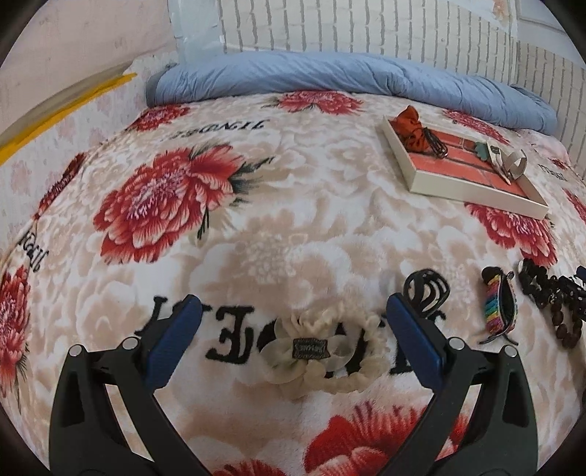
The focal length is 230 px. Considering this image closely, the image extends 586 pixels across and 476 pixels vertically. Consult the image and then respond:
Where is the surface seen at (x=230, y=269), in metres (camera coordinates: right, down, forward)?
(-0.057, 0.034, 0.202)

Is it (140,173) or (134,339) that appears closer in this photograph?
(134,339)

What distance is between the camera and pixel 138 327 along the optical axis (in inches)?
6.23

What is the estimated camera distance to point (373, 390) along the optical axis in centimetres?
12.4

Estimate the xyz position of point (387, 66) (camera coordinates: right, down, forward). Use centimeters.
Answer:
(34.8, -61.4, 61.0)

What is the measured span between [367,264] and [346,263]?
20 millimetres

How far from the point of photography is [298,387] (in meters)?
0.124

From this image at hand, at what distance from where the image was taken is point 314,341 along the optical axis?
0.466 ft

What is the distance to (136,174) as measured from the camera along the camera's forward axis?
1.149ft

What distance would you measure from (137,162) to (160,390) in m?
0.457

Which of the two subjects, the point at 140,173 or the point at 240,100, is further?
the point at 240,100

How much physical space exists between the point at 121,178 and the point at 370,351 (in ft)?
1.612

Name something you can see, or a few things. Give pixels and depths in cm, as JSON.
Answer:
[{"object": "cream scrunchie", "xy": [318, 348], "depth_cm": 13.9}, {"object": "rolled blue quilt", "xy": [329, 73], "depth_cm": 62.4}, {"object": "bed", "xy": [256, 227], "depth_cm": 23.6}]

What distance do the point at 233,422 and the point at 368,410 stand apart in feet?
0.306

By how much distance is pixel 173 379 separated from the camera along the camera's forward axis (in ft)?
0.427

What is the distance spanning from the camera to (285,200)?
0.265 meters

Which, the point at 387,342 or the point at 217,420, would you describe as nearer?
the point at 217,420

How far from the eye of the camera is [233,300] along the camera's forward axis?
0.595 ft
